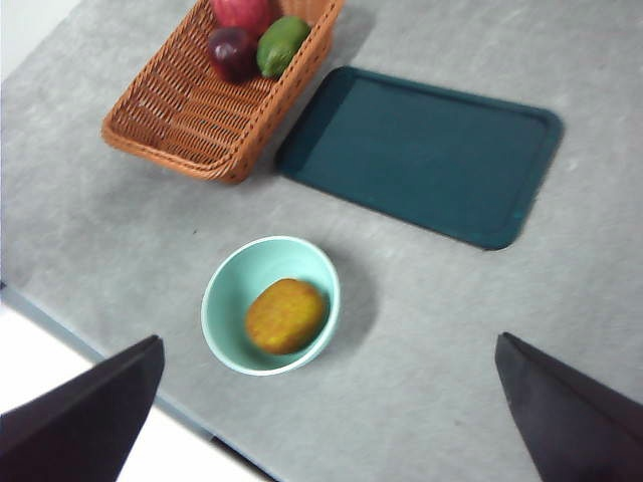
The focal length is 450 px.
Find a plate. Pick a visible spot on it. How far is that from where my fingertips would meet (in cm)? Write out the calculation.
Where the fingertips would meet: at (333, 348), depth ~ 12.3 cm
Plate: at (422, 150), depth ~ 46.5 cm
Ahead = object depth - fingertip depth = 46.5 - 12.3 = 34.2 cm
Right of the fingertips ~ 9.4 cm
Down from the fingertips ~ -12.2 cm
Total distance = sqrt(ahead**2 + right**2 + down**2) = sqrt(34.2**2 + 9.4**2 + (-12.2)**2) = 37.5 cm
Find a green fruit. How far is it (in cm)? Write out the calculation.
Pixel: (283, 42)
Edges: (263, 35), (293, 55)
Span in pixels = sqrt((293 - 263)**2 + (55 - 35)**2) = 36 px
True span ~ 4.3 cm
Depth = focal length * true span / span in pixels = 450 * 4.3 / 36 = 53.8 cm
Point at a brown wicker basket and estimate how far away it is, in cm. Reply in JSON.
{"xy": [190, 110], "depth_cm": 56.6}
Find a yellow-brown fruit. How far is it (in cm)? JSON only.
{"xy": [287, 316], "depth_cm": 37.7}
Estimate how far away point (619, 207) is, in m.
0.40
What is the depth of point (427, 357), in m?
0.38
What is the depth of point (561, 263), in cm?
38.6
